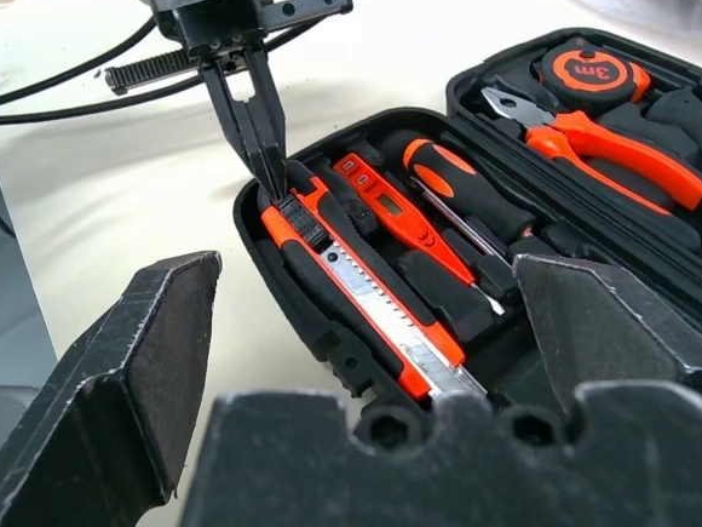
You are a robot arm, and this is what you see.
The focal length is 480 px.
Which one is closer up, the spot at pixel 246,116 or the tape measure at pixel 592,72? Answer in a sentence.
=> Comparing the spot at pixel 246,116 with the tape measure at pixel 592,72, the nearer to the camera is the spot at pixel 246,116.
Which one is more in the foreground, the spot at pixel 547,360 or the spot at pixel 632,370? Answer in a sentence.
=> Of the spot at pixel 547,360 and the spot at pixel 632,370, nearest the camera position is the spot at pixel 632,370.
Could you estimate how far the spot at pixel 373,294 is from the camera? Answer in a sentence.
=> The spot at pixel 373,294 is at a depth of 21.1 cm.
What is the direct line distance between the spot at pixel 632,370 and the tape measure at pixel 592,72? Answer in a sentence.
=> In the real scene, the spot at pixel 632,370 and the tape measure at pixel 592,72 are separated by 28.7 cm, point to point.
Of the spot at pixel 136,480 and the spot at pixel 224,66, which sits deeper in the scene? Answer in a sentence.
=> Between the spot at pixel 136,480 and the spot at pixel 224,66, the more distant from the lens is the spot at pixel 224,66.
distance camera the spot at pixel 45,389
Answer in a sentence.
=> The distance from the camera to the spot at pixel 45,389 is 5.8 cm.
